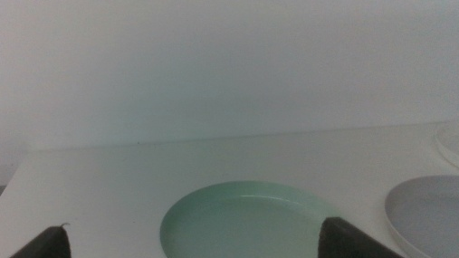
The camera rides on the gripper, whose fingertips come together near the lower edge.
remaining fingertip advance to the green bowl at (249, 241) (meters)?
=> approximately 0.252 m
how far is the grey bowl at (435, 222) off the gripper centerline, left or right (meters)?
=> right 0.261 m
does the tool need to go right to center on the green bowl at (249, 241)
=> yes
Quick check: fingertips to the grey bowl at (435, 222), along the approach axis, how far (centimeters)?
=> approximately 27.2 cm
